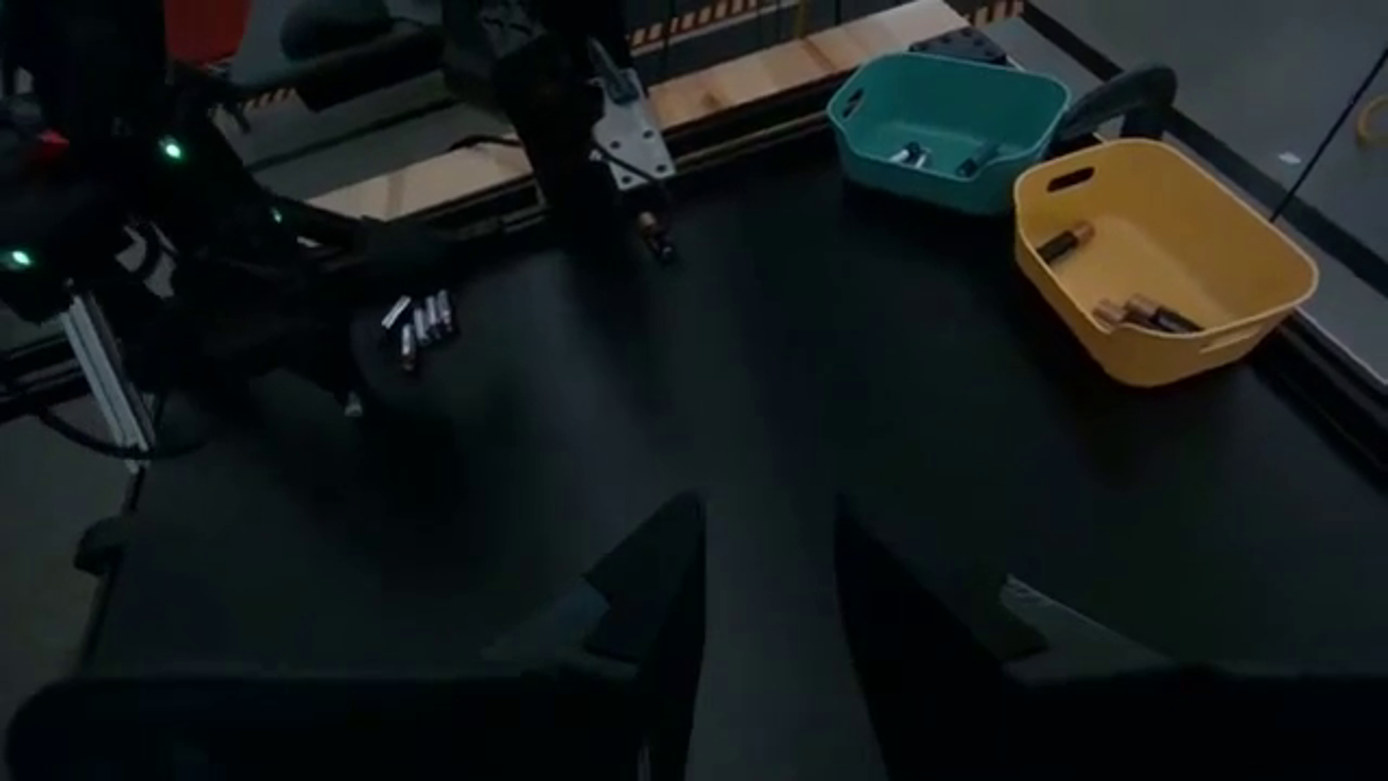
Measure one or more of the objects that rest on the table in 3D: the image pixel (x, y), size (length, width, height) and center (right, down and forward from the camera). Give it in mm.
yellow plastic basket: [1165, 231], [159, 120, 57], [264, -73, 422] mm

